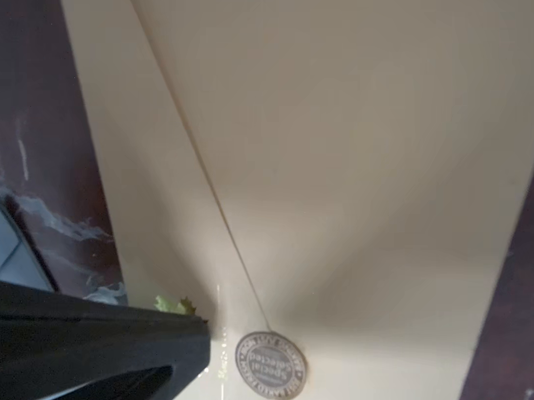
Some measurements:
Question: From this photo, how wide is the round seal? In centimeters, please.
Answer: 2.6

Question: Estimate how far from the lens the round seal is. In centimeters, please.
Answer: 11.6

